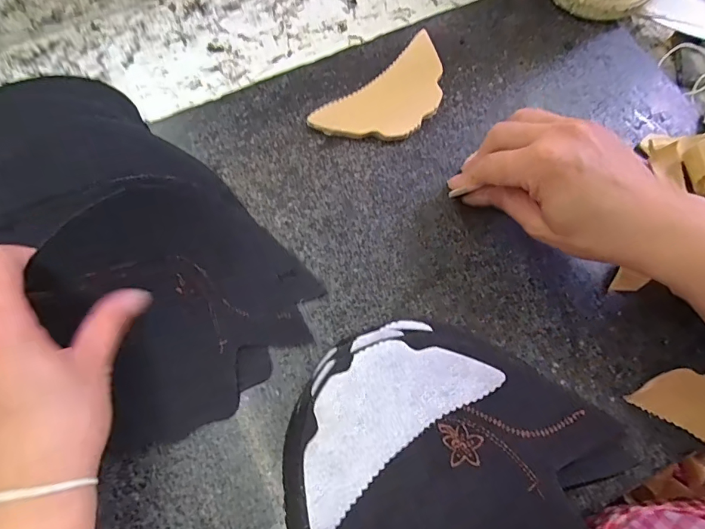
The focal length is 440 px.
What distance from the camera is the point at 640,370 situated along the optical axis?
11.92 inches

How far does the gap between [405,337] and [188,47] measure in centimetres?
34.3

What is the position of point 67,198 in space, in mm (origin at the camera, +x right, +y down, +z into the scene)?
(-192, -44, 298)

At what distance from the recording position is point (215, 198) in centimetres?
31.2

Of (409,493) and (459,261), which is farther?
(459,261)

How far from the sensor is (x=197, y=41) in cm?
41.8

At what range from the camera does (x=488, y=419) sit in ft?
0.838

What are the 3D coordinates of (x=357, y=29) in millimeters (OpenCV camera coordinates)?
(5, -227, 429)

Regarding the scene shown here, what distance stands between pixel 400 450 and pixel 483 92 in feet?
0.979

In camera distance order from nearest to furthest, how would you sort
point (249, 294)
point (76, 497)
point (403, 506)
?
point (76, 497) → point (403, 506) → point (249, 294)

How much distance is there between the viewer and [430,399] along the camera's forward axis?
257 mm

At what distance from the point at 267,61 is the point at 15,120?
0.207 metres

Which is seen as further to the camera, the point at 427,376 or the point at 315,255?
the point at 315,255

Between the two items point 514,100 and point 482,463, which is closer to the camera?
point 482,463

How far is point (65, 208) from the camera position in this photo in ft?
0.974

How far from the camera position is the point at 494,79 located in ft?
1.272

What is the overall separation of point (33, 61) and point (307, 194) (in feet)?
0.962

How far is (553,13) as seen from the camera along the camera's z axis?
41.8cm

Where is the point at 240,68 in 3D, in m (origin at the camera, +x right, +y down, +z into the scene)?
(-0.103, -0.180, 0.409)

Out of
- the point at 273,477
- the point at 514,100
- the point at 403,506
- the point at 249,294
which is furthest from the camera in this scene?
the point at 514,100

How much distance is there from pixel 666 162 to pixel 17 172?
0.486m

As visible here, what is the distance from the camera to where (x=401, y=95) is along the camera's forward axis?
37.0 cm

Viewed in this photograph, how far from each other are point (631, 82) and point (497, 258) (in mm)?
217
